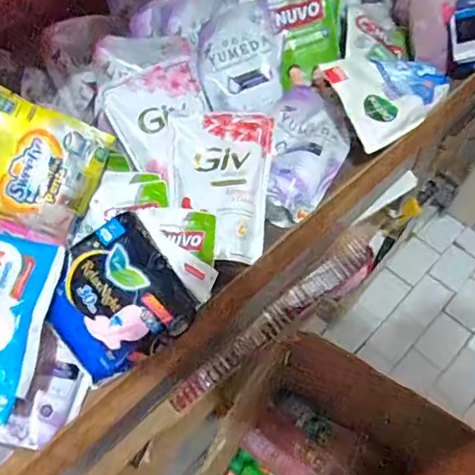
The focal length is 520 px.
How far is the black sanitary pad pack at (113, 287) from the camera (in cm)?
50.8
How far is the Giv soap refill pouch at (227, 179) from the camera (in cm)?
63.4
